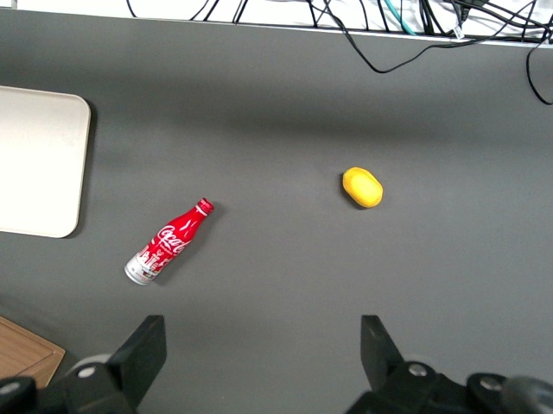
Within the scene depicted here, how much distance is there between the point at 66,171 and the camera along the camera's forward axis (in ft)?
2.05

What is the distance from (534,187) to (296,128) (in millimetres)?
463

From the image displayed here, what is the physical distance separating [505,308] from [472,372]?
0.445 ft

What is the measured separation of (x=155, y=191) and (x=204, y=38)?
30.3 cm

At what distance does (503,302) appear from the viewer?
62.4cm

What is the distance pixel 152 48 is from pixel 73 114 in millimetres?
194

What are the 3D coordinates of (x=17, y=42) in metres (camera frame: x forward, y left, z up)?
(0.623, 0.495, 0.312)

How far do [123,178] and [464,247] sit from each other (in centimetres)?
65.5

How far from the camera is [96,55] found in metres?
0.62

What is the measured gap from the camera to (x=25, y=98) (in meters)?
0.62

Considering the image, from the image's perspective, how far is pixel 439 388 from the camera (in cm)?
9.0

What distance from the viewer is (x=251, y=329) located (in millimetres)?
623

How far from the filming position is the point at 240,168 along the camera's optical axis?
2.061 ft

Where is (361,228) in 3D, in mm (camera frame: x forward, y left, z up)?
(621, -151, -40)

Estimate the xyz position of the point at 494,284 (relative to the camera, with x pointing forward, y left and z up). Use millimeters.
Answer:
(623, -405, -145)

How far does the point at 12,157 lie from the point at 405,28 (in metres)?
0.79

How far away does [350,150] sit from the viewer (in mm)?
622

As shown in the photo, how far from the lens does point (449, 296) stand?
622 millimetres
